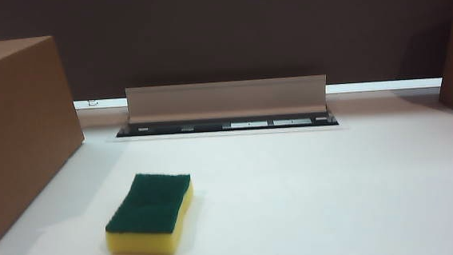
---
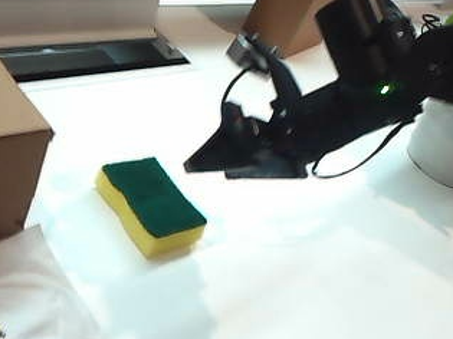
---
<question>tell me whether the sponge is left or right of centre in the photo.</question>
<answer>Left</answer>
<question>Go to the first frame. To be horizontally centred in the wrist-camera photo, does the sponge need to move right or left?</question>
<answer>Right</answer>
